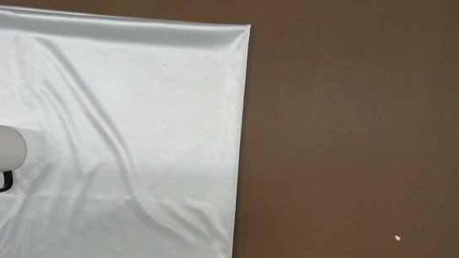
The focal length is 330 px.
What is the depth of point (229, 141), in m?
0.594
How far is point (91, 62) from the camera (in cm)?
59.1
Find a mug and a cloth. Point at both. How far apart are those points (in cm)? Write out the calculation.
Mug: at (2, 143), depth ≈ 56.9 cm
Cloth: at (124, 106), depth ≈ 59.7 cm
Gap in the image plane ≈ 21.8 cm
Depth gap = 59.7 − 56.9 = 2.8 cm
Straight-line distance = √(gap in the image plane² + depth gap²) = √(21.8² + 2.8²) = 22.0 cm
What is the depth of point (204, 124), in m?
0.593
